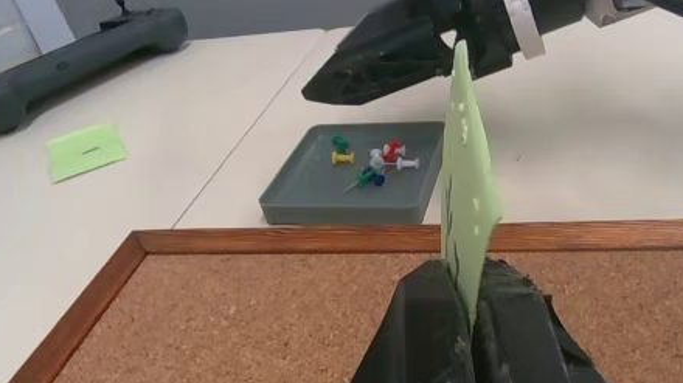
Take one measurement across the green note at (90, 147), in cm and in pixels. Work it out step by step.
Actual span ≈ 5.2 cm
Edge pixels: (51, 162), (119, 138)
Span in pixels = √((119 − 51)² + (162 − 138)²) = 72 px
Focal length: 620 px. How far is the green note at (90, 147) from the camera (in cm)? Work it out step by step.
Distance = focal length × actual span ÷ span in pixels = 620 × 5.2 ÷ 72 = 44.8 cm
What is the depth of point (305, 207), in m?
0.321
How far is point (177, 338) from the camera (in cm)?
25.2
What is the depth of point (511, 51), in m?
0.294
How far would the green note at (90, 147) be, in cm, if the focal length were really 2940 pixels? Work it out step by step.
Distance = focal length × actual span ÷ span in pixels = 2940 × 5.2 ÷ 72 = 212.3 cm
